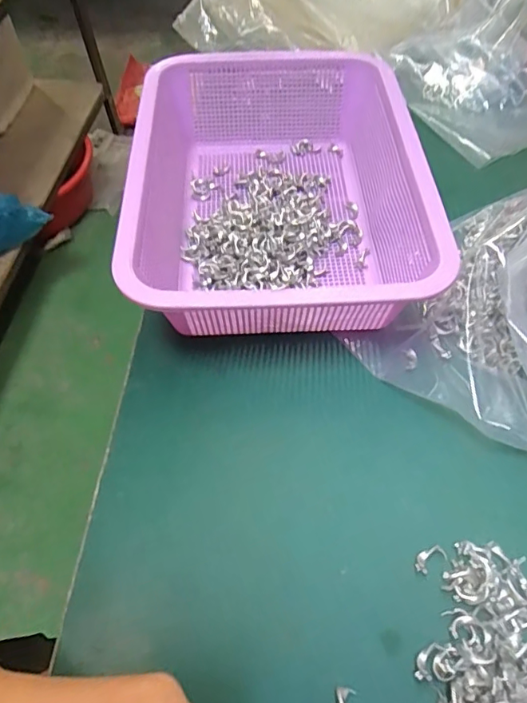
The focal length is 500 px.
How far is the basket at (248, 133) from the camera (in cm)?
41.0
